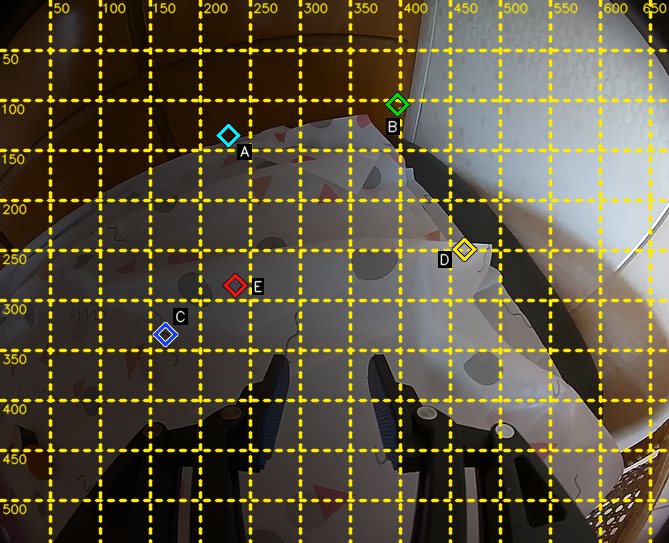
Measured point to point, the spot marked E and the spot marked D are 166 millimetres apart.
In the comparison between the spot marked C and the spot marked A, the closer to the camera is the spot marked C.
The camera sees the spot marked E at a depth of 180 millimetres.
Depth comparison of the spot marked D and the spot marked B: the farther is the spot marked B.
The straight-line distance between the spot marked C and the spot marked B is 460 millimetres.
